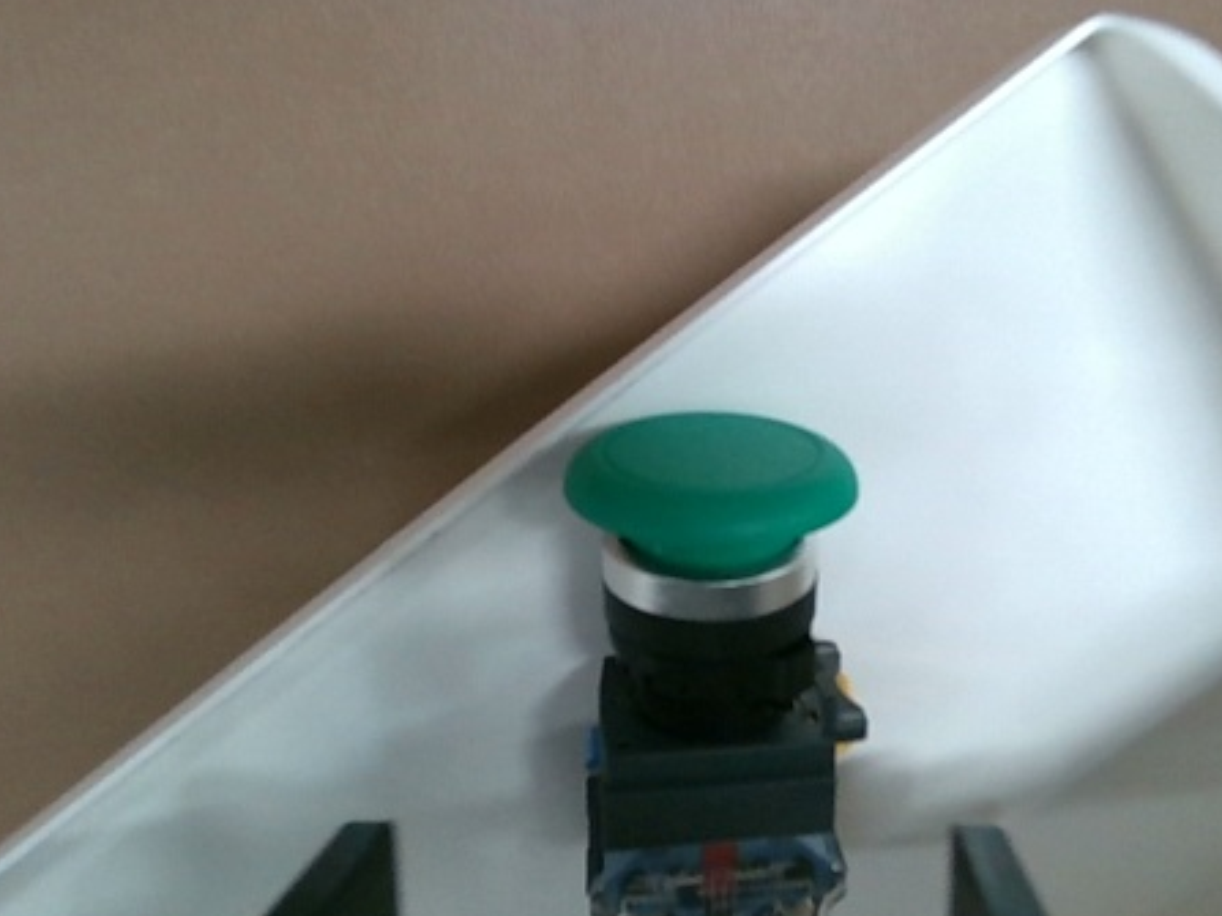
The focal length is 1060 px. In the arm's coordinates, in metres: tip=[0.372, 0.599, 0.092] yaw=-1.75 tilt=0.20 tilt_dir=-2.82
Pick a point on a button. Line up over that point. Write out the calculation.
Button: pixel (709, 682)
Spot straight below the gripper: (684, 840)
Error right in the picture ≈ 0.004 m
Error up in the picture ≈ 0.027 m
Picture right, in the arm's axes = (cos(yaw), sin(yaw)) = (cos(-1.75), sin(-1.75)) = (-0.178, -0.984)
Picture up, in the arm's axes = (-sin(yaw), cos(yaw)) = (0.984, -0.178)
Move = error right * picture right + error up * picture up = 0.004 * (-0.178, -0.984) + 0.027 * (0.984, -0.178) = (0.026, -0.009) m
Goal = tip + move = (0.372, 0.599) + (0.026, -0.009) = (0.398, 0.590) m
Distance to move = sqrt(0.026^2 + (-0.009)^2) = 0.028 m
Lined up to begin with (within 0.02 m)? 0.028 >= 0.02, so no
